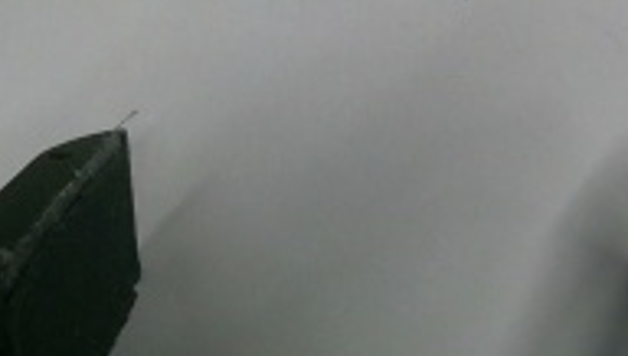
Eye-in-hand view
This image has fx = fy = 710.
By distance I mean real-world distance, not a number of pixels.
Prompt: What is the Euclidean distance between the spot at pixel (453,220) and the spot at pixel (492,122)?
Response: Roughly 2.0 cm

Prompt: How much distance lies between the spot at pixel (181,73) and the spot at pixel (475,256), point to point?
Response: Roughly 5.9 cm

Prompt: i need the depth for the spot at pixel (492,122)
Response: Roughly 12.0 cm

Prompt: Check whether the distance from the camera to the spot at pixel (475,256) exceeds 20 cm. Write 1 for yes and 0 for no.
Response: 0

Prompt: What's the camera's distance to the spot at pixel (204,298)?
Response: Roughly 11.0 cm

Prompt: If I'm looking through this camera, how far away is the spot at pixel (181,73)?
Response: Roughly 12.5 cm

Prompt: How far does the spot at pixel (453,220) lie from the point of view of this shot?
Response: Roughly 11.3 cm

Prompt: If you measured straight from the spot at pixel (603,31) to the spot at pixel (580,200) with a ruler, what would you get?
Response: Roughly 3.5 cm

